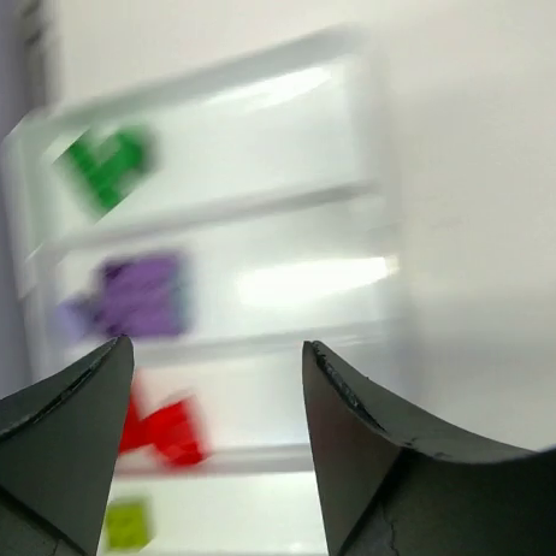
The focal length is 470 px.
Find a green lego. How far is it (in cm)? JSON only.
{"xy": [128, 526], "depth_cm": 37.0}
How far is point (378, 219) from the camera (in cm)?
34.0
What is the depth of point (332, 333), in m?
0.343
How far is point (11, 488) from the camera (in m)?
0.073
